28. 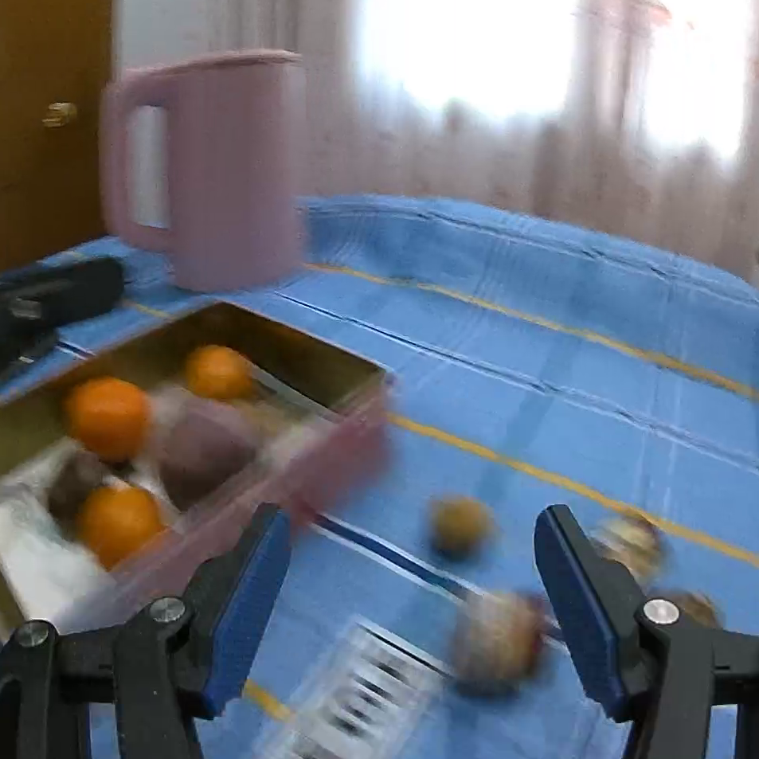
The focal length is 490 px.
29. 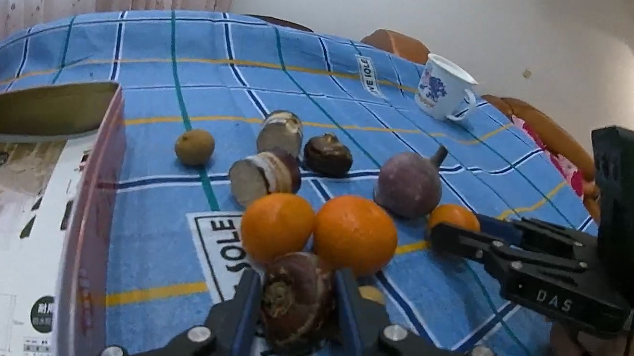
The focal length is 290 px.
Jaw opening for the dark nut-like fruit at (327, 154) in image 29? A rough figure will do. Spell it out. Four centimetres
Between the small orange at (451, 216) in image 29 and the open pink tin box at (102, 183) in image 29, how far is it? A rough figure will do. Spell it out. Twenty-two centimetres
